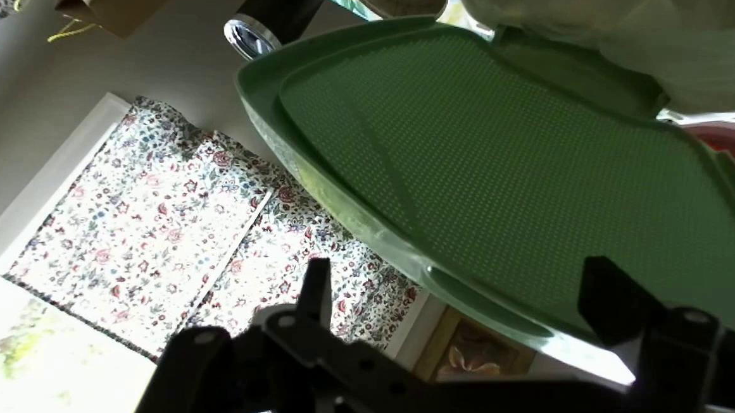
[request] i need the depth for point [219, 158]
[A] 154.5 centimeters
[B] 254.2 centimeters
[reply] [A]
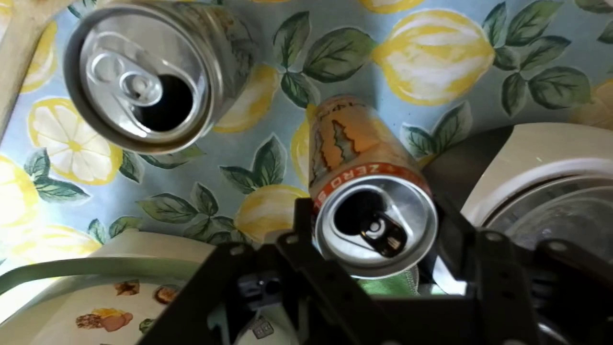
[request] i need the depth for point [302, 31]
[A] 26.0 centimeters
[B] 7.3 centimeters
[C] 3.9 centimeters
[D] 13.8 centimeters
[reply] [A]
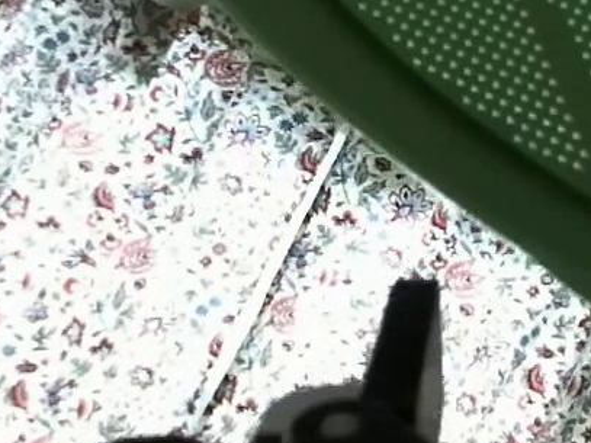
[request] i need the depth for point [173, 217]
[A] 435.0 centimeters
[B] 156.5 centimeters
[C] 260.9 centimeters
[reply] [B]
